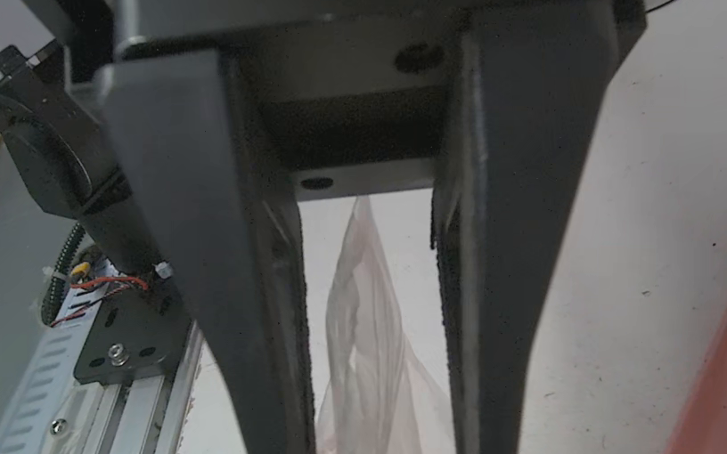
From the camera, how far is the spot at pixel 500,85, in millimetres? No need to be exact. 92 mm
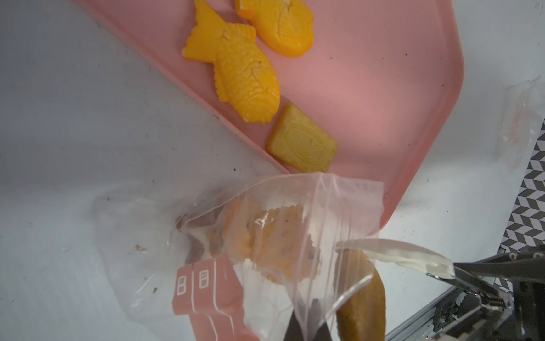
From the camera, how far is the spot at pixel 194,64, in millimetres? No need to be exact. 127 mm
